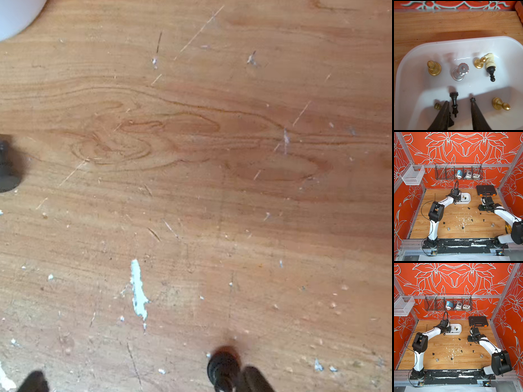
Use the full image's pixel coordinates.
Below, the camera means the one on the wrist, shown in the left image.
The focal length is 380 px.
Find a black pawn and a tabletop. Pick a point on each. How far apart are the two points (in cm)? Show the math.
Black pawn: at (222, 372), depth ≈ 17.8 cm
Tabletop: at (376, 137), depth ≈ 18.4 cm
Difference in the image plane ≈ 12.8 cm
Depth difference = 18.4 - 17.8 = 0.6 cm
Straight-line distance = √(difference in the image plane² + depth difference²) = √(12.8² + 0.6²) = 12.8 cm
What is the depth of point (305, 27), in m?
0.20
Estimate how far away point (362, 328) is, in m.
0.18
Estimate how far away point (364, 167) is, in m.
0.18
